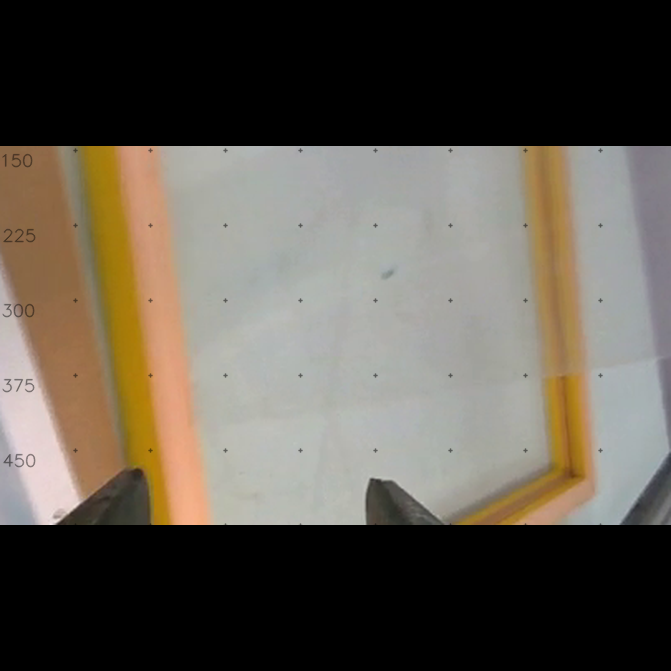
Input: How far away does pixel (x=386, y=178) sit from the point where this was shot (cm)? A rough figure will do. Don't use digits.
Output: Thirty-five centimetres.
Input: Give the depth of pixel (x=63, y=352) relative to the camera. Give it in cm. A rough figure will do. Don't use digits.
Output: Twenty-one centimetres.
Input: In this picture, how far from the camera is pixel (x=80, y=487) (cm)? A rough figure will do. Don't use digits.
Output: Twenty-one centimetres.
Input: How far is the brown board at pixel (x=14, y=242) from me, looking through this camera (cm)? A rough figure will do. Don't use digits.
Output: Twenty centimetres.
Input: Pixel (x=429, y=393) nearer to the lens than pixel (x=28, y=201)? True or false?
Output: False.
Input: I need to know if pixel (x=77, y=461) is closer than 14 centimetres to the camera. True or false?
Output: False.
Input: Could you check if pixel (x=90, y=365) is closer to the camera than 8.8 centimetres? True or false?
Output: False.
